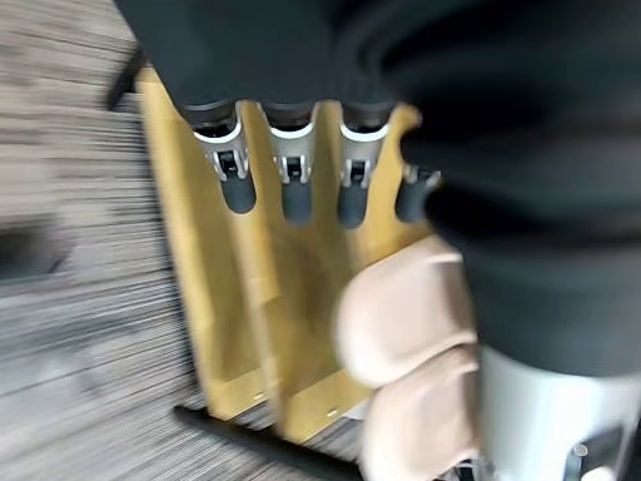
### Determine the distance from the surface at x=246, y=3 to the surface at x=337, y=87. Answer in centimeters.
Approx. 2.0 cm.

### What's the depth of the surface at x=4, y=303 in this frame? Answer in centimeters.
Approx. 49.6 cm.

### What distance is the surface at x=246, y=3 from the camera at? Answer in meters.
Approx. 0.055 m.

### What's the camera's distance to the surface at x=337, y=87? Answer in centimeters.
Approx. 7.0 cm.

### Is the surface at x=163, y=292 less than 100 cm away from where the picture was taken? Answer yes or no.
Yes.

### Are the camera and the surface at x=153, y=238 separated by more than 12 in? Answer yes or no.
Yes.

